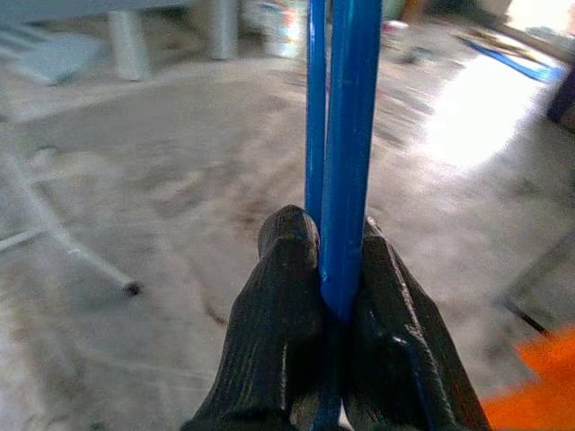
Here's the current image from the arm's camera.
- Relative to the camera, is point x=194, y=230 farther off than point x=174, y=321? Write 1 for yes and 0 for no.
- 1
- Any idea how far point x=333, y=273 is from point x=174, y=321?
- approximately 33.9 inches
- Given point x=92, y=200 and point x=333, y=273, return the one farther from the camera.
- point x=92, y=200
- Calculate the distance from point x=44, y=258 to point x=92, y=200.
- approximately 7.7 inches
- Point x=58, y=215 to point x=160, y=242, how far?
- approximately 10.9 inches
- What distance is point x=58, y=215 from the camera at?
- approximately 37.7 inches
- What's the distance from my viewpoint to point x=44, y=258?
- approximately 34.8 inches
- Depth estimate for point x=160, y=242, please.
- approximately 37.8 inches
